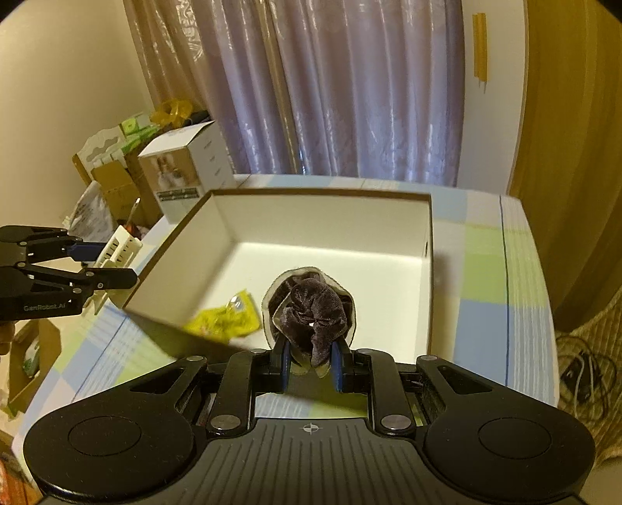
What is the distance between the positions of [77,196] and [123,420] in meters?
1.82

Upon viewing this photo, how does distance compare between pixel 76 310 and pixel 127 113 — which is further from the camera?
pixel 127 113

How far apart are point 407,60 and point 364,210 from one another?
3.577ft

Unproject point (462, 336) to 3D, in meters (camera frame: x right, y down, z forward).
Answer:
(0.193, 0.086, 0.326)

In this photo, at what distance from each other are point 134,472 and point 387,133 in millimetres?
1530

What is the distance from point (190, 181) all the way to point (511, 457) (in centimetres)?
58.5

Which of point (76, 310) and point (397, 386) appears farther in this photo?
point (76, 310)

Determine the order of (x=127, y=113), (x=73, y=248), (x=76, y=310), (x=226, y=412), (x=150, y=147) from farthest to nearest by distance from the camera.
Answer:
(x=127, y=113) → (x=150, y=147) → (x=73, y=248) → (x=76, y=310) → (x=226, y=412)

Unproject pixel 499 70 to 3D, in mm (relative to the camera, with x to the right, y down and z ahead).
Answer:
(451, -475, 461)

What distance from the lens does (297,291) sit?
5.45 inches

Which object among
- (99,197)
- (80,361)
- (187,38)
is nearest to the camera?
(80,361)

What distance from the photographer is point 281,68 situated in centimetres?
116.0

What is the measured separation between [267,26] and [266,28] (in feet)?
0.05

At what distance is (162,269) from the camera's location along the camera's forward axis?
36.4cm

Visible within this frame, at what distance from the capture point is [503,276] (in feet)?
1.22

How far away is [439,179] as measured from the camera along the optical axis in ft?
4.53

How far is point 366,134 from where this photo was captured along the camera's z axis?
54.21 inches

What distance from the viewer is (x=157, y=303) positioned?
357 millimetres

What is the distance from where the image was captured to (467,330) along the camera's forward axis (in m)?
0.33

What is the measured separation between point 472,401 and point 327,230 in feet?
1.28

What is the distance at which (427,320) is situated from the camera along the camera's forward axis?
0.803 ft

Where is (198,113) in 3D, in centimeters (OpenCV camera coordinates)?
(-64.4, -88.8, 140.5)

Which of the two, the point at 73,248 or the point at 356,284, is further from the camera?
the point at 356,284
